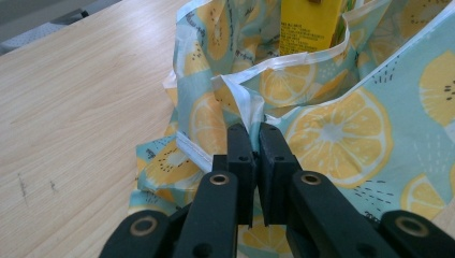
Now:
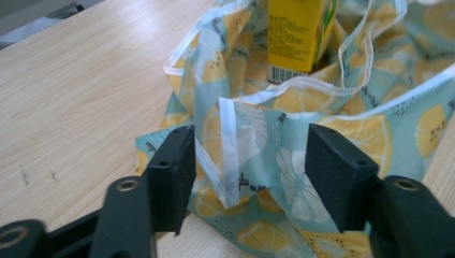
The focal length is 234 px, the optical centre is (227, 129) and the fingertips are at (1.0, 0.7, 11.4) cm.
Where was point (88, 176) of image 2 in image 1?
[89, 187]
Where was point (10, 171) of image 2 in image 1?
[7, 180]
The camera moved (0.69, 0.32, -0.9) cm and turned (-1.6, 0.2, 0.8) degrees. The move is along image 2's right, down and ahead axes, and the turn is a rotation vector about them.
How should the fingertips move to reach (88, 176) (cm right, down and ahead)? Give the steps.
Same point in image 1: (89, 187)
Lens distortion: small
Corrected for the turn = (89, 187) rotated by (1.6, -0.2, -0.8) degrees = (90, 182)
Disparity in y = 182 − 176 = 6 px, too small to triangulate
Depth ≈ 20.0 cm
Right of the camera = (x − centre x) × depth ÷ focal length = (88 − 227) × 20.0 ÷ 234 = -11.9 cm
Down from the camera = (y − centre y) × depth ÷ focal length = (176 − 129) × 20.0 ÷ 234 = 4.0 cm
Offset = (right, down, depth) − fingertips = (-11.9, 4.0, 20.0) − (1.0, 0.7, 11.4) = (-12.9, 3.3, 8.6) cm
Would the fingertips close on that exact spot? no
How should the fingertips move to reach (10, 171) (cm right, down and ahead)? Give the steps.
Same point in image 1: (7, 180)
Lens distortion: small
Corrected for the turn = (7, 180) rotated by (1.6, -0.2, -0.8) degrees = (7, 176)
Disparity in y = 176 − 171 = 5 px, too small to triangulate
Depth ≈ 21.5 cm
Right of the camera ≈ -20.2 cm
Down from the camera ≈ 3.9 cm
Offset = (right, down, depth) − fingertips = (-20.2, 3.9, 21.5) − (1.0, 0.7, 11.4) = (-21.2, 3.2, 10.1) cm
Would the fingertips close on that exact spot? no
